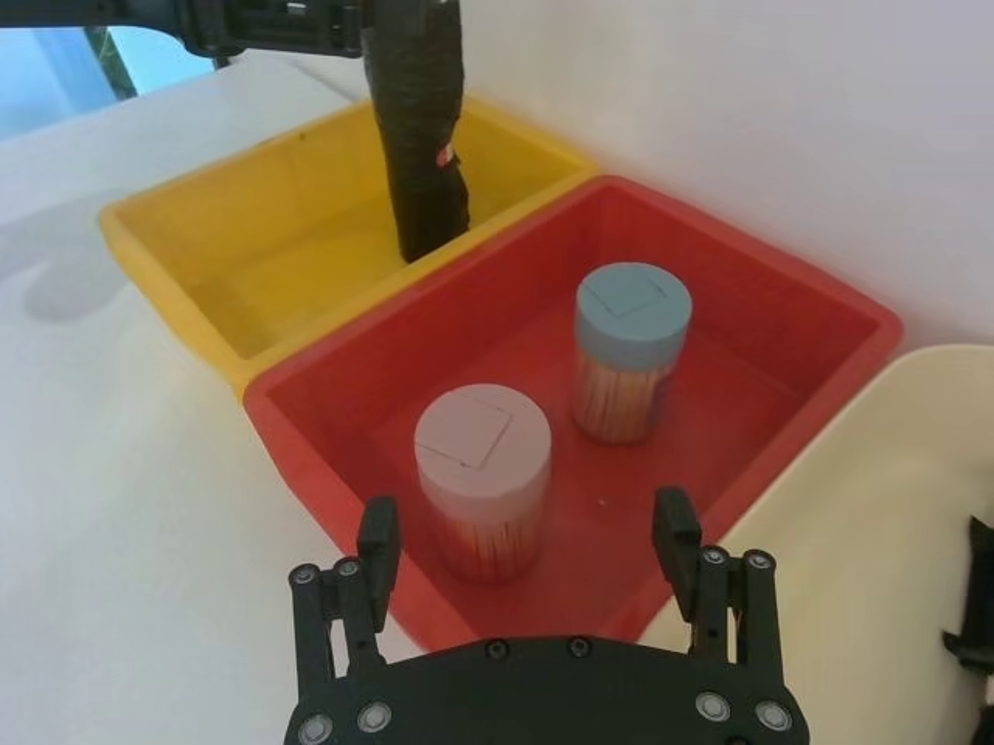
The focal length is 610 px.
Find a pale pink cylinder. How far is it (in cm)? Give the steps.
Position in the image: (485, 435)
Endpoints: (421, 483), (547, 483)
Span in pixels = 547 - 421 = 126 px
True span: about 4.6 cm
Distance = focal length * true span / span in pixels = 610 * 4.6 / 126 = 22.3 cm
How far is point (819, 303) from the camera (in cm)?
30.6
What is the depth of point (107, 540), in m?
0.304
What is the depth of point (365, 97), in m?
0.535
